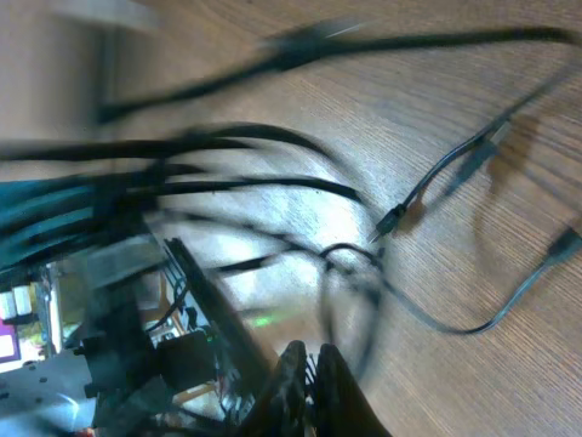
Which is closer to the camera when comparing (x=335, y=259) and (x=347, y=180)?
(x=347, y=180)

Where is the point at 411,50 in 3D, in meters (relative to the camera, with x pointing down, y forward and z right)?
(-0.108, 0.248, 0.078)

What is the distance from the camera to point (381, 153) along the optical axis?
0.278 meters

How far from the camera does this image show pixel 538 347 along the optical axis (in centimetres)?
20.6

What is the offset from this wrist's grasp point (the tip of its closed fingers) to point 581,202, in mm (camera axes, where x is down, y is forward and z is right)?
(-43, 87, 136)

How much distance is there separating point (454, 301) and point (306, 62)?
0.730 feet

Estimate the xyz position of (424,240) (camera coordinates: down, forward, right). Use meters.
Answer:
(0.015, 0.257, 0.090)

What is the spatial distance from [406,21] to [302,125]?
125 mm

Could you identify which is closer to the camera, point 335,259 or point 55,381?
point 335,259

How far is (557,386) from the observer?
0.658ft

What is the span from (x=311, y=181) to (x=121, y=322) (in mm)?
269

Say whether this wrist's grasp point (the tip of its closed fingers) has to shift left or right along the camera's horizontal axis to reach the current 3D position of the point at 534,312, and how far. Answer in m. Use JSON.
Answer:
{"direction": "right", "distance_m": 0.127}

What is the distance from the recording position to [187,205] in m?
0.568

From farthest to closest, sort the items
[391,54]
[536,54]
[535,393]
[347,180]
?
[347,180]
[391,54]
[535,393]
[536,54]

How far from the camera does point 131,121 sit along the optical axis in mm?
729

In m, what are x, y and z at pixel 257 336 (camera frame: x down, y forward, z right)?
(0.135, 0.455, -0.037)

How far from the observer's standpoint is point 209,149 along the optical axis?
0.494 metres

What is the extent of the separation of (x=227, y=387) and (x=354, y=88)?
352mm

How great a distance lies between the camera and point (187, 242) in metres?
0.586

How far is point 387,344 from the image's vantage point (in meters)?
0.295

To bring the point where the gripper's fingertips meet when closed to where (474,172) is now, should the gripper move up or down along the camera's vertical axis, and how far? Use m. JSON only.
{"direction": "up", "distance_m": 0.061}

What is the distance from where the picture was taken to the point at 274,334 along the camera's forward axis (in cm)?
42.4

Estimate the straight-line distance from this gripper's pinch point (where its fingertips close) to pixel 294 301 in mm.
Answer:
298

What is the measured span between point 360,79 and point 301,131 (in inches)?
3.09

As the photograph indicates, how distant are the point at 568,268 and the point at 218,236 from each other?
1.274 ft

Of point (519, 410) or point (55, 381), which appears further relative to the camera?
point (55, 381)

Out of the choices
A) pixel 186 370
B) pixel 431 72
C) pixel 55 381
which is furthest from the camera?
pixel 186 370
